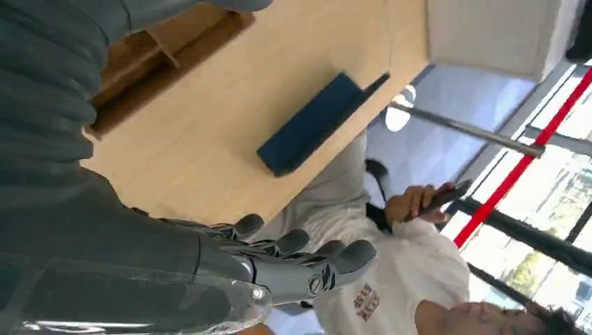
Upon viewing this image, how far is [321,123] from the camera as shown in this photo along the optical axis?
1.616 feet
